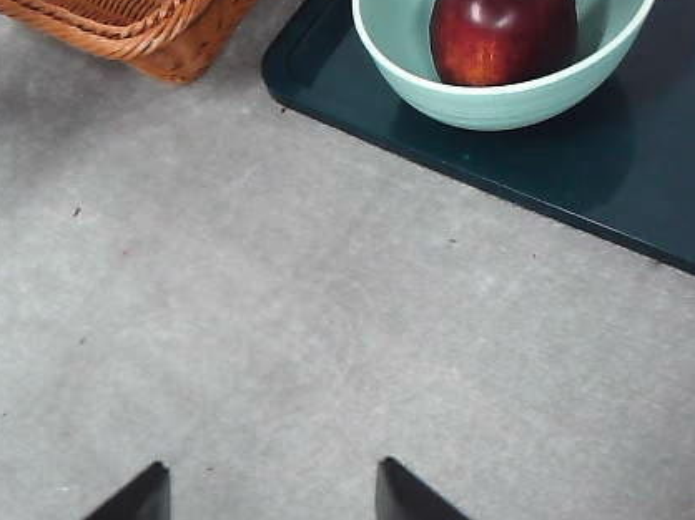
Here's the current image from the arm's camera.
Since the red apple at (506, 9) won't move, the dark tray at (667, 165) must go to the left in the image to meet it.
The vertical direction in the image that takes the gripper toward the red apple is up.
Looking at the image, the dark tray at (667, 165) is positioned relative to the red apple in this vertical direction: down.
